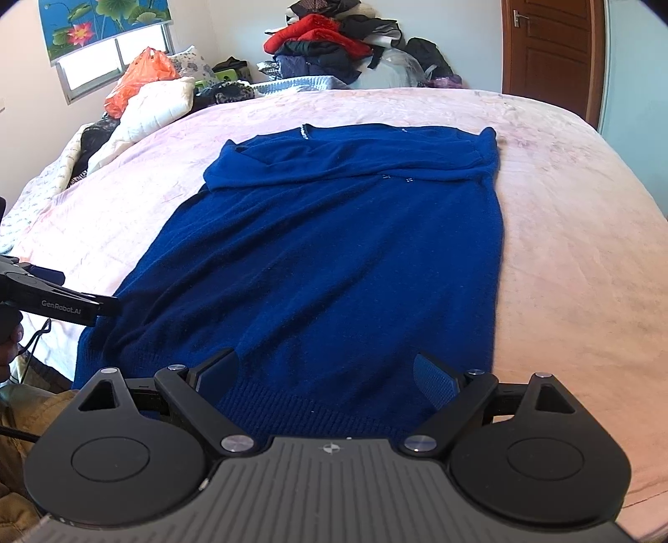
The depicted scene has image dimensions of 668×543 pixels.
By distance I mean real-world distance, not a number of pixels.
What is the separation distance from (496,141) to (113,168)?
907 millimetres

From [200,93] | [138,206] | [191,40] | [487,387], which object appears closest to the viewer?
[487,387]

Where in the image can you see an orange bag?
(138,79)

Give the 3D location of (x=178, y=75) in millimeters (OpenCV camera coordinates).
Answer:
(-675, -898, 1038)

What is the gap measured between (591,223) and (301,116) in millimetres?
607

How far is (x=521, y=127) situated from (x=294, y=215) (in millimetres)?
494

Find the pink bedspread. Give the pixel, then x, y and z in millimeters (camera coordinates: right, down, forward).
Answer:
(564, 251), at (229, -27, 243)

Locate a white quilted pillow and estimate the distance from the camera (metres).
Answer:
[146,113], 0.839 metres

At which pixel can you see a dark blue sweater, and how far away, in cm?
(342, 251), 27.3 cm

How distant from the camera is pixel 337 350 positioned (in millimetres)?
204

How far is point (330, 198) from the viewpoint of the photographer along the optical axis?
32.7 cm

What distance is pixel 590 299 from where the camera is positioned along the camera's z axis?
0.656 ft

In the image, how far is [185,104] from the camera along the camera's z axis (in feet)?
2.816

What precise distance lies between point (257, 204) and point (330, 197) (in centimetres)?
8.7

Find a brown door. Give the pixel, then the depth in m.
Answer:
(551, 54), 1.364 m

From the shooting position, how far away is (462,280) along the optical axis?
0.752ft

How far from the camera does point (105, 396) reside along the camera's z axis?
70 millimetres

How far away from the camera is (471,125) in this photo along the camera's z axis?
492mm

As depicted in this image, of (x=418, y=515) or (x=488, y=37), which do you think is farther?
(x=488, y=37)

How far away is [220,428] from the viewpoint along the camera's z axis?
0.061m

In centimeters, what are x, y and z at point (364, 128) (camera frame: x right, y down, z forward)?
(5.9, -26.7, 50.9)
